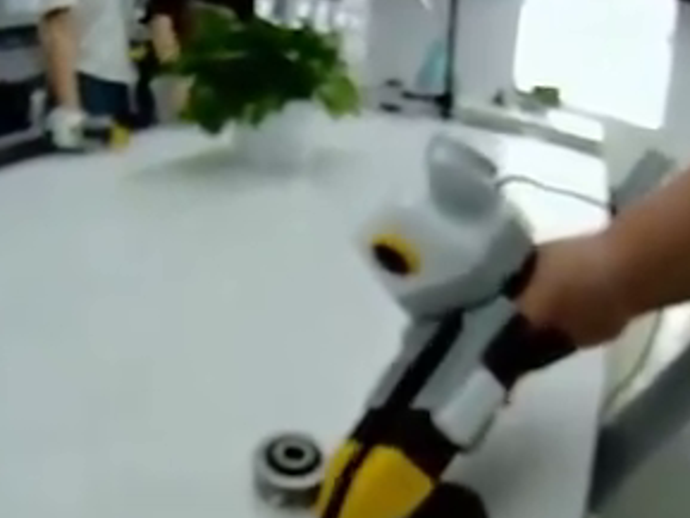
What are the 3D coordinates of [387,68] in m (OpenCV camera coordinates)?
(0.471, -2.011, 5.044)

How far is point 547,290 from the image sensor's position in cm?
24.5

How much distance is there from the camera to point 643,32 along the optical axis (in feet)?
13.382

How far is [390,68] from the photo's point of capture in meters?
5.030

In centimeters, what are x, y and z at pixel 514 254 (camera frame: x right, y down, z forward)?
(8.3, -0.5, 24.2)

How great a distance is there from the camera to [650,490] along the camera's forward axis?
113.0cm

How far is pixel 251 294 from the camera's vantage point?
0.447 m

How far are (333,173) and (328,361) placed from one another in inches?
22.98

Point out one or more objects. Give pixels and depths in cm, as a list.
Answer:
- potted plant (254,70): 80.6 cm

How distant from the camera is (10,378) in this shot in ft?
0.995

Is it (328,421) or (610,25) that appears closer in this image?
(328,421)

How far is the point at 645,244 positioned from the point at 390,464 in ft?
0.596

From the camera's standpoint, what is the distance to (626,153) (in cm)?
447.2

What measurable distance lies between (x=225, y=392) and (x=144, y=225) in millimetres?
360

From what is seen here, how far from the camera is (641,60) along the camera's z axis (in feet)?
13.702

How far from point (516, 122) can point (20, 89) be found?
2.913 m

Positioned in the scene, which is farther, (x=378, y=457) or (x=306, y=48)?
(x=306, y=48)

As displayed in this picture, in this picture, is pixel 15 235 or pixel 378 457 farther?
pixel 15 235
